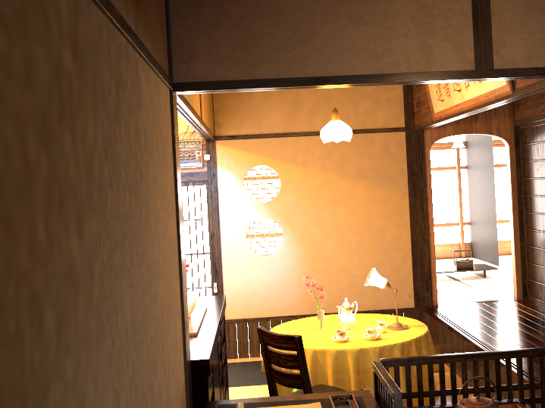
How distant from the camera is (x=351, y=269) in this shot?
24.8ft

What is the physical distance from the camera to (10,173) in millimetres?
1160

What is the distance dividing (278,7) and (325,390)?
2572mm

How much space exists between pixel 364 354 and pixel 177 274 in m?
1.98

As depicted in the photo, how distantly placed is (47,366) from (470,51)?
9.90 ft

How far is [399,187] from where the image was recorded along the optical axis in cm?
756

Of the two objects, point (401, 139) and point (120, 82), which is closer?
point (120, 82)

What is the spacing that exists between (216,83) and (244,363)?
440 cm

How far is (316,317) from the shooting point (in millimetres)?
6100

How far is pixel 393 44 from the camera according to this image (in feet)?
11.9

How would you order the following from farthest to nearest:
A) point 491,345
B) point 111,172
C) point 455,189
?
point 455,189 → point 491,345 → point 111,172

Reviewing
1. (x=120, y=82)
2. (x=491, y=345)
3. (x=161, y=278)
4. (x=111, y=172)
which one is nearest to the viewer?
(x=111, y=172)

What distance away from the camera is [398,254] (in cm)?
758

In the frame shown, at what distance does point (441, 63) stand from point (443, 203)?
1286 cm

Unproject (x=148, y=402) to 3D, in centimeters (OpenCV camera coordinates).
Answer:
(-44, 70, 242)

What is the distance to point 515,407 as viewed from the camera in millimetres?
3416

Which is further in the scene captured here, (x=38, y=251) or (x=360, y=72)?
(x=360, y=72)

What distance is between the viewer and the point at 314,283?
5.61 m

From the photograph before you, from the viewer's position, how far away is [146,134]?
2674 millimetres

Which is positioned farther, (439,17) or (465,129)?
(465,129)

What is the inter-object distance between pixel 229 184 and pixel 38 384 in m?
6.28

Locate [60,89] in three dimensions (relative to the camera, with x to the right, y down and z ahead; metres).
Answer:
(-0.46, -0.25, 1.48)

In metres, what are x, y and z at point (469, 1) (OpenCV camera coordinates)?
(1.09, -1.12, 3.64)
